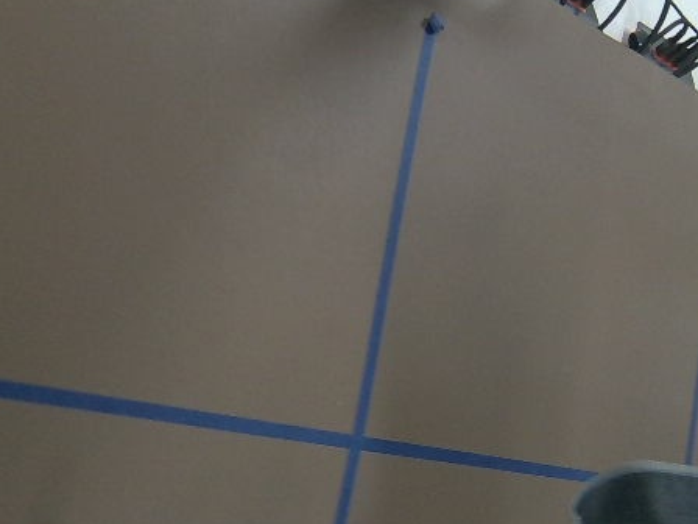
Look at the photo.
(1) Range to point (10, 382), in centimetres?
Solution: 39.8
(2) Give me the range from the camera to point (421, 474). [centimetres]
Solution: 54.1
(3) Which of the two, point (327, 375) or point (45, 513), is further from the camera?
Solution: point (327, 375)
(4) How far from the camera would you say point (139, 138) is, in centimetres?
Solution: 44.7
(5) How far into the scene is point (169, 420), counting from the camera, in centimetres?
Solution: 44.3
(6) Between point (25, 106) and point (421, 474), how far is it, in centimetres?
Solution: 36.6
(7) Is point (25, 106) less than 20 centimetres away from where the picture was taken?
Solution: no
